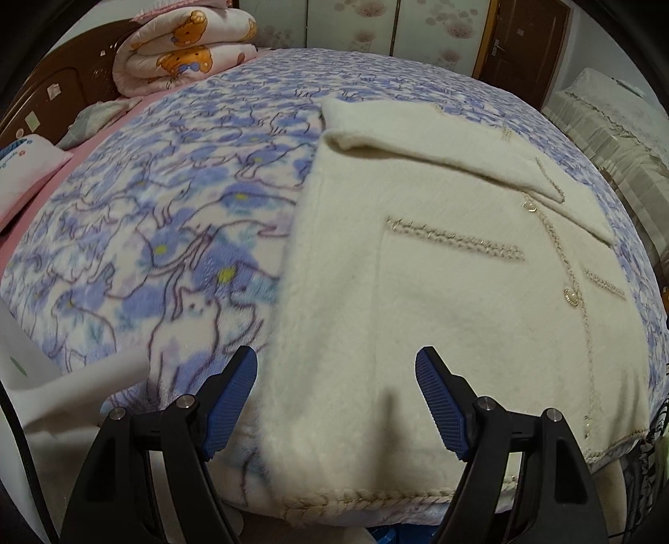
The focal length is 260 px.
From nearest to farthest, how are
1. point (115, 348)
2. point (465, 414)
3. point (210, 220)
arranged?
point (465, 414) → point (115, 348) → point (210, 220)

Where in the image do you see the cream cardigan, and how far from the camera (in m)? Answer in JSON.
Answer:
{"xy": [439, 301], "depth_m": 0.176}

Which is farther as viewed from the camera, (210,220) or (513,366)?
(210,220)

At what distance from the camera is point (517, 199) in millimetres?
261

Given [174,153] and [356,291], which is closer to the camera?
[356,291]

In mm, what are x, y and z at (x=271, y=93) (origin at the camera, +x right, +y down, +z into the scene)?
(-137, -425, 447)

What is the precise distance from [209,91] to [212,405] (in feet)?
2.345

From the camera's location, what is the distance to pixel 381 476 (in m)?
0.116

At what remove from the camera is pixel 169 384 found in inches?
5.38

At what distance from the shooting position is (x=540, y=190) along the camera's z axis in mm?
280

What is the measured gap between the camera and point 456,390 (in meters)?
0.079

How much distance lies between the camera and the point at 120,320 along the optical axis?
15.3 centimetres

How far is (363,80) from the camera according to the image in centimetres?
55.2

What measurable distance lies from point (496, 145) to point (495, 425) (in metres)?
0.453

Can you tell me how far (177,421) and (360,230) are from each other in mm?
180

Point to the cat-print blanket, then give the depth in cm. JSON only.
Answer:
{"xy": [167, 218], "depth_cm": 21.5}

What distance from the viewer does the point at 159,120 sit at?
14.36 inches

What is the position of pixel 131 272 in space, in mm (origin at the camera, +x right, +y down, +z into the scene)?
(-180, -11, 178)

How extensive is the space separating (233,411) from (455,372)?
0.442 ft
